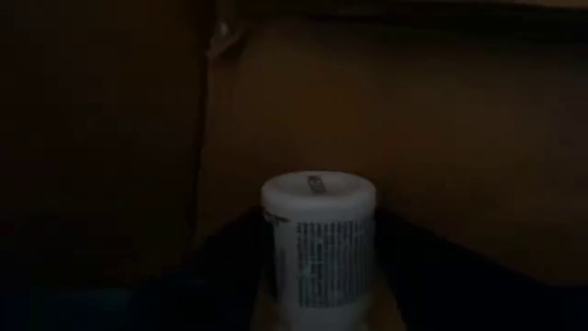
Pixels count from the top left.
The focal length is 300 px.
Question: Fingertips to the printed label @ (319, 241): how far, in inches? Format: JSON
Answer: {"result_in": 1.0}

